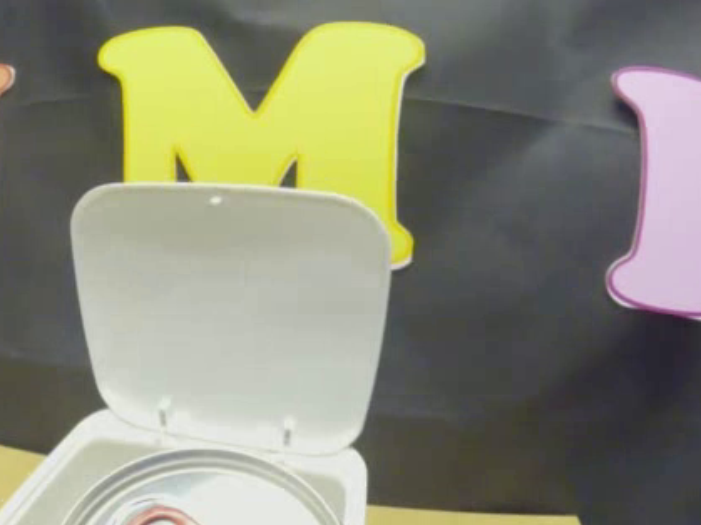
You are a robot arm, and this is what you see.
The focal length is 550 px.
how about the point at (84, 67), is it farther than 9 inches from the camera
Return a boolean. true
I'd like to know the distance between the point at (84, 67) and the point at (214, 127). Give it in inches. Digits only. 7.4
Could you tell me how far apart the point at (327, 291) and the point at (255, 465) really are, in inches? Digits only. 7.4
